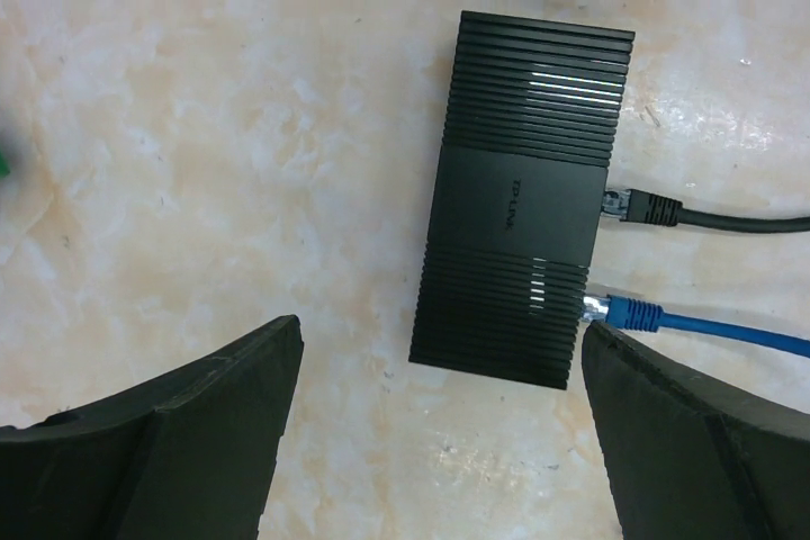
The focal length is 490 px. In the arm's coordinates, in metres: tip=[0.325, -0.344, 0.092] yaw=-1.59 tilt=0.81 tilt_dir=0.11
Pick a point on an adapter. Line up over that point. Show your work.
Adapter: at (539, 72)
Spot straight below the gripper: (453, 310)
Gap right in the picture ≈ 0.032 m
Gap up in the picture ≈ 0.092 m
Picture right, in the arm's axes = (cos(yaw), sin(yaw)) = (cos(-1.59), sin(-1.59)) = (-0.019, -1.000)
Picture up, in the arm's axes = (-sin(yaw), cos(yaw)) = (1.000, -0.019)
Move = gap right × picture right + gap up × picture up = 0.032 × (-0.019, -1.000) + 0.092 × (1.000, -0.019) = (0.091, -0.034) m
New position = tip + move = (0.325, -0.344) + (0.091, -0.034) = (0.416, -0.378) m
Length of the move = √(0.091² + (-0.034)²) = 0.097 m
Lined up to begin with (within 0.02 m)? 0.097 ≥ 0.02, so no
